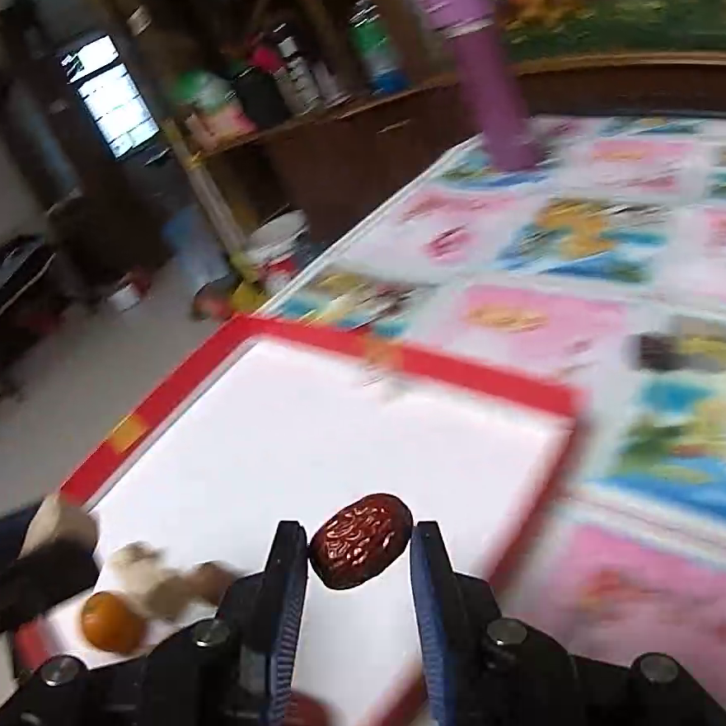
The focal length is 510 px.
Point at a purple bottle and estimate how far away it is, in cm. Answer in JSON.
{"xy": [456, 5], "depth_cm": 37.0}
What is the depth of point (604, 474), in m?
0.20
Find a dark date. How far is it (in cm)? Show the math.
Position in the image: (365, 537)
Endpoints: (315, 571), (408, 509)
Span in pixels = sqrt((408 - 315)**2 + (571 - 509)**2) = 112 px
Physical span ~ 2.7 cm
Depth = focal length * physical span / span in pixels = 510 * 2.7 / 112 = 12.3 cm
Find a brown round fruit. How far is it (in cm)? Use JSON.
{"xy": [109, 623], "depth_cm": 20.8}
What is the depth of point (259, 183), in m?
2.06
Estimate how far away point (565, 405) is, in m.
0.22
